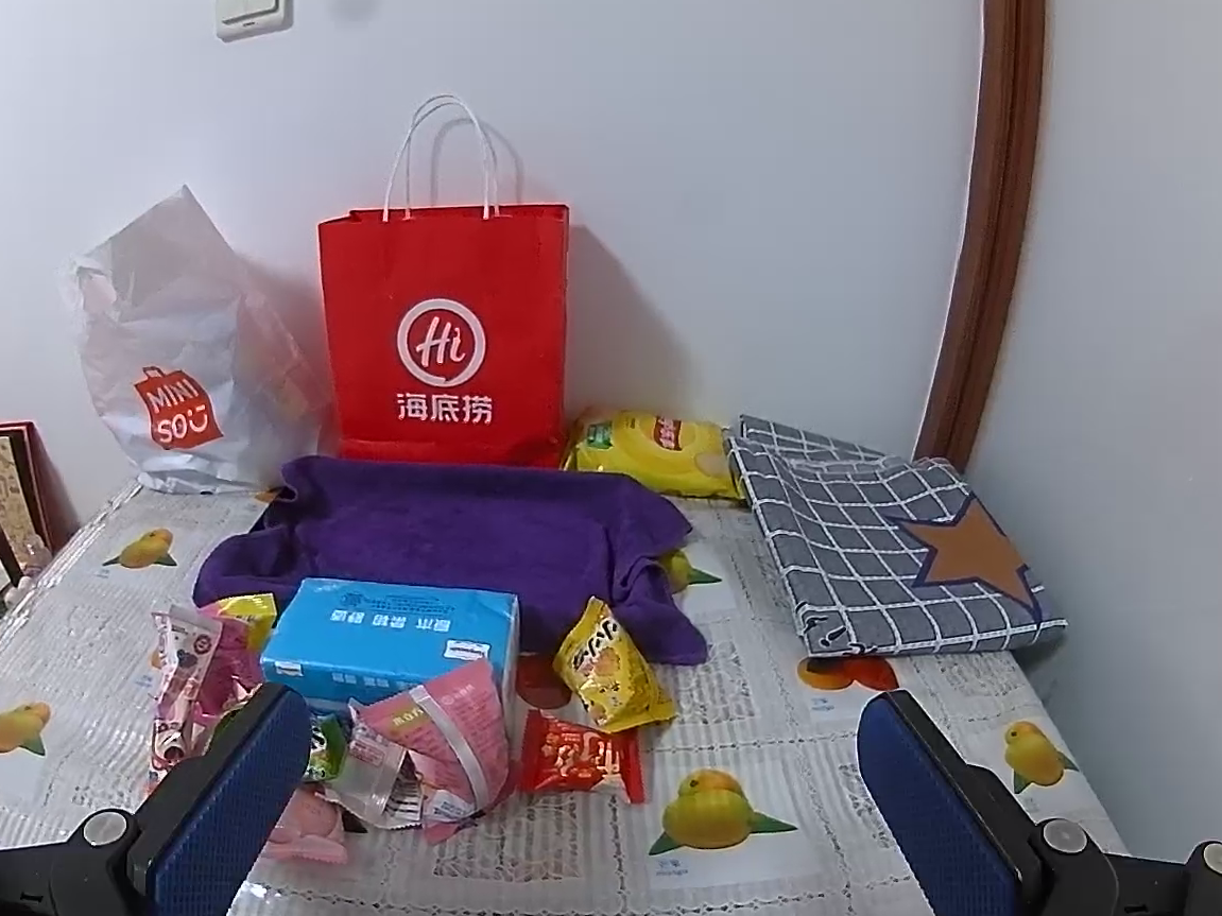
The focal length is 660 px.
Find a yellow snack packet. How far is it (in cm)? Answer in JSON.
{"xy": [599, 657], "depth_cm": 39.4}
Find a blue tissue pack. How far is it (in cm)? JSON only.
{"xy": [345, 643], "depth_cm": 37.2}
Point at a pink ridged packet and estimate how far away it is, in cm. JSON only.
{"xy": [451, 724], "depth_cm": 32.2}
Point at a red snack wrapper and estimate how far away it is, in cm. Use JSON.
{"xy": [563, 754], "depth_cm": 35.6}
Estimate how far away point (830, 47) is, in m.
0.507
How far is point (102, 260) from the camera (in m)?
0.427
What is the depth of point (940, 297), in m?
0.652
